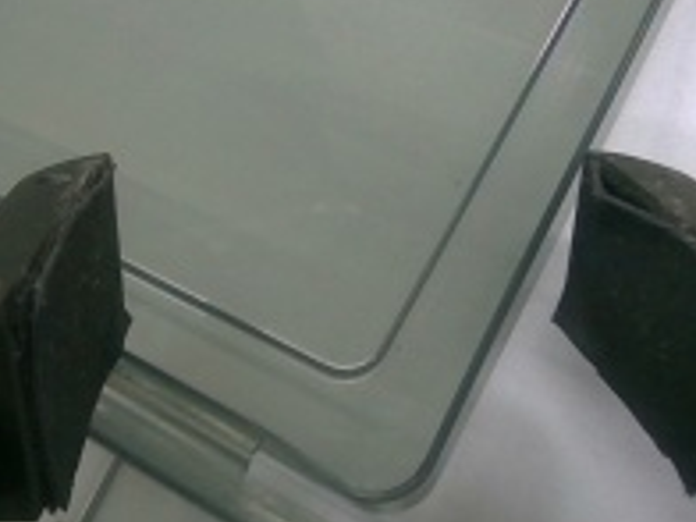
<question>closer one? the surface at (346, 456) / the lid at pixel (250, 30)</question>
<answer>the surface at (346, 456)</answer>
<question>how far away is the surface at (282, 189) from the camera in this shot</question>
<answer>5.4 inches</answer>
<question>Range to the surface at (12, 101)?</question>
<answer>6.1 inches</answer>
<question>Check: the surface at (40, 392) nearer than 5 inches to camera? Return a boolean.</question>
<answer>true</answer>
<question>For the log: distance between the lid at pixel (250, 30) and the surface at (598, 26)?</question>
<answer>2.5 inches</answer>
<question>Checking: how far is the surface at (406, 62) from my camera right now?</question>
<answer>5.5 inches</answer>
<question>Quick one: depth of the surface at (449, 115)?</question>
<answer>5.3 inches</answer>
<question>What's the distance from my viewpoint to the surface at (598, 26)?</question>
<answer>5.3 inches</answer>
